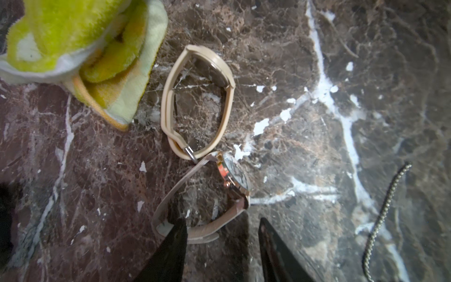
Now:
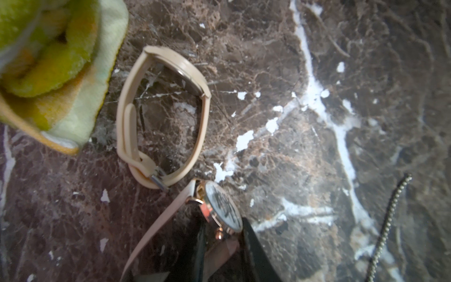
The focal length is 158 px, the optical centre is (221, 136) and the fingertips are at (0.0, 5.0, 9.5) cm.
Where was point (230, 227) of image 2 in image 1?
[241, 186]
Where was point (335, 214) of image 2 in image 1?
[339, 193]
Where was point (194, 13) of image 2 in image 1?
[222, 19]
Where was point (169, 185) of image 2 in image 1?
[196, 158]
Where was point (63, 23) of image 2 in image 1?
[121, 26]
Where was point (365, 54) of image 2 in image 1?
[372, 55]
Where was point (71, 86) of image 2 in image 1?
[120, 77]
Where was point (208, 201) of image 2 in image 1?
[225, 166]
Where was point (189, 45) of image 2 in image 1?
[217, 46]
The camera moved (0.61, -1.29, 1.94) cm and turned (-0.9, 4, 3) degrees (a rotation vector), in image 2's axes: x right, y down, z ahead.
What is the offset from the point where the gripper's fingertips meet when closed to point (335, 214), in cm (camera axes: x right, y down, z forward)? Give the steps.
Match in image 1: (339, 193)
Lens distortion: small
Corrected for the turn = (339, 193) rotated by (0.9, -4, -3) degrees = (325, 182)
Shift in y = 182 - 214 = -32 px
Pixels from centre = 182 - 136 = 46 px
Depth = (focal length * move down - pixels from centre * move ahead) / shift = (158 * (-1.29) - 46 * 1.94) / (-32) = (-203.82 - 89.24) / (-32) = -293.06 / (-32) = 9.2 cm
Right of the camera: about 6.6 cm
Down from the camera: about 4.2 cm
From the fingertips = (right, down, depth) - fingertips = (6.6, 4.2, 9.2) - (0.0, 5.0, 9.5) = (6.6, -0.8, -0.3) cm
Is that point where the fingertips would close? no
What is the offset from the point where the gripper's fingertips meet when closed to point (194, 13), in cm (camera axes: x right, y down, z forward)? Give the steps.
Match in image 1: (222, 19)
Lens distortion: small
Corrected for the turn = (222, 19) rotated by (0.9, -4, -3) degrees = (205, 15)
Shift in x = 205 - 194 = 11 px
Pixels from centre = 205 - 221 = -16 px
Depth = (focal length * move right - pixels from centre * move ahead) / shift = (158 * 0.61 - (-16) * 1.94) / 11 = (96.38 - (-31.04)) / 11 = 127.42 / 11 = 11.6 cm
Right of the camera: about -1.9 cm
Down from the camera: about -8.5 cm
From the fingertips = (right, down, depth) - fingertips = (-1.9, -8.5, 11.6) - (0.0, 5.0, 9.5) = (-1.9, -13.5, 2.1) cm
Is that point where the fingertips would close? no
